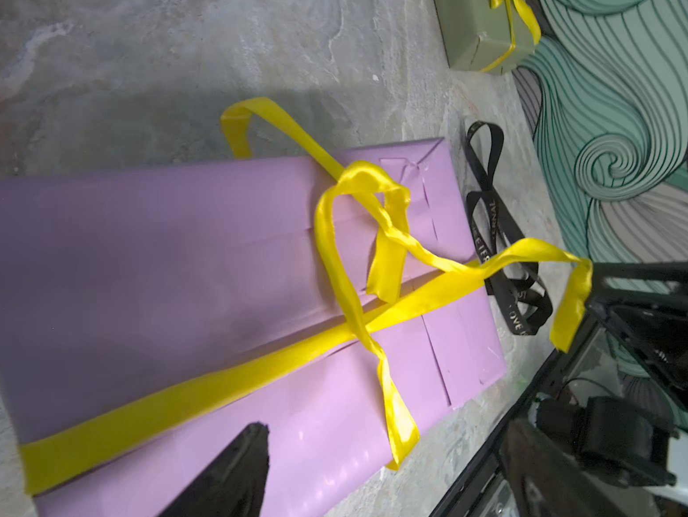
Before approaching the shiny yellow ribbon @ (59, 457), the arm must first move one hundred five millimetres to the left and six millimetres down.
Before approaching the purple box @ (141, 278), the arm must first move ninety-six millimetres to the left and thirty-one millimetres up.
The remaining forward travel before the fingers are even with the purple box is thirty-nine millimetres.
